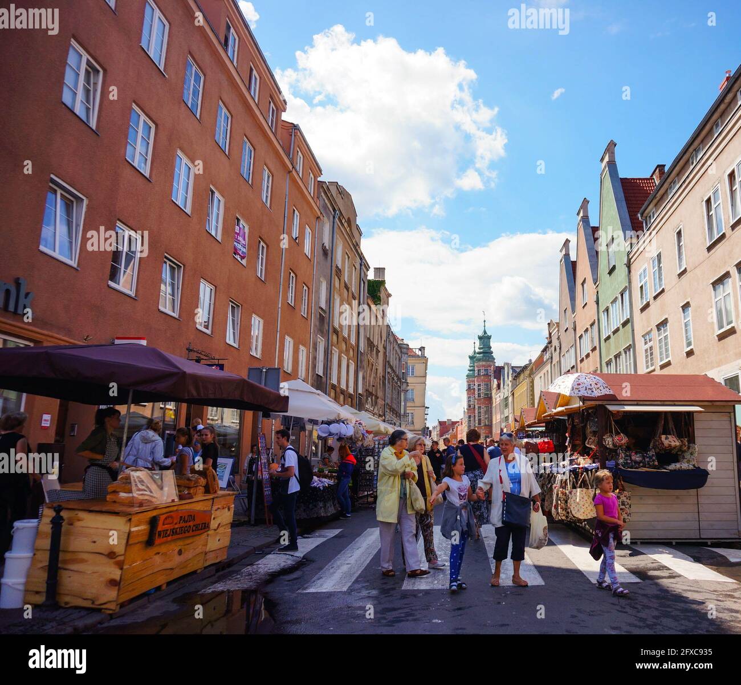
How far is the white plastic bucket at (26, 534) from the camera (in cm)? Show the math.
Edges: (25, 519), (25, 554)
Real size: about 34.8 cm
Size in the image = 554 - 519 = 35 px
Focal length: about 580 px
Depth = focal length * real size / size in the image = 580 * 34.8 / 35 = 576.7 cm
